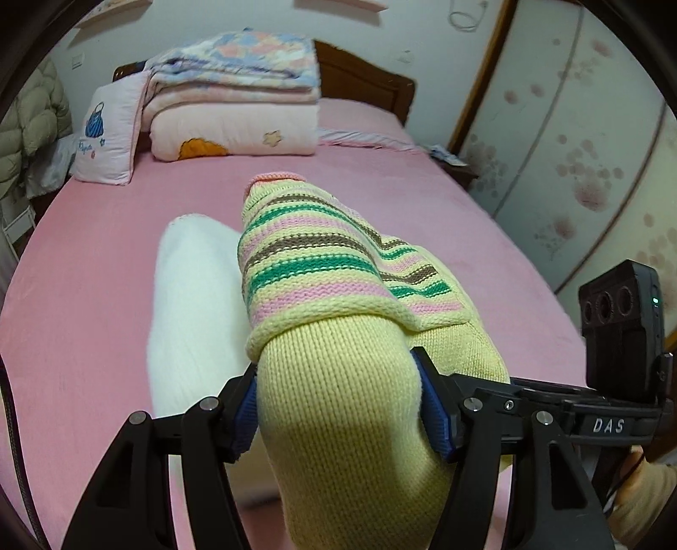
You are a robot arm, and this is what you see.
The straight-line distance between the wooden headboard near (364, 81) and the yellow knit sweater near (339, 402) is 1.655 metres.
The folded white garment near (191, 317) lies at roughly 0.212 metres from the camera.
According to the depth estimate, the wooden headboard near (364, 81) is 1.164 metres from the camera.
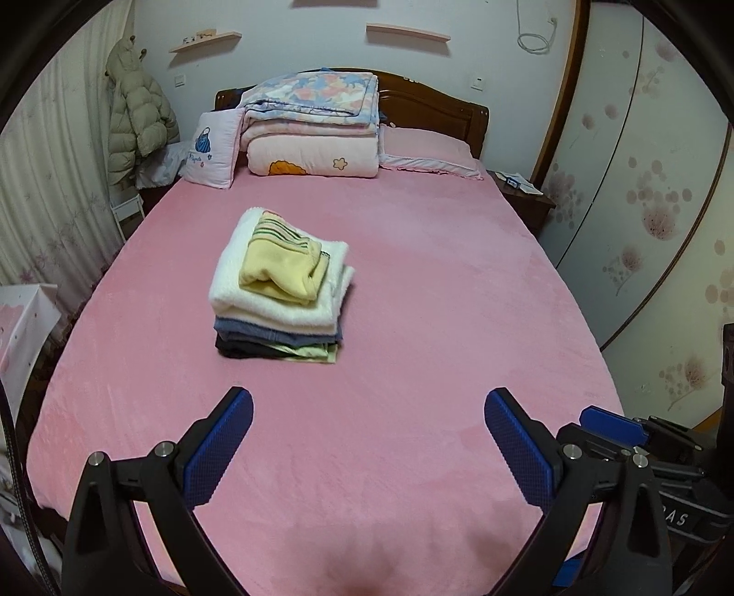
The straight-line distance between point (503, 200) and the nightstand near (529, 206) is 0.477 metres.
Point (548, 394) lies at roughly 0.589 metres from the camera.
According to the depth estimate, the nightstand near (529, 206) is 1.588 metres from the camera.
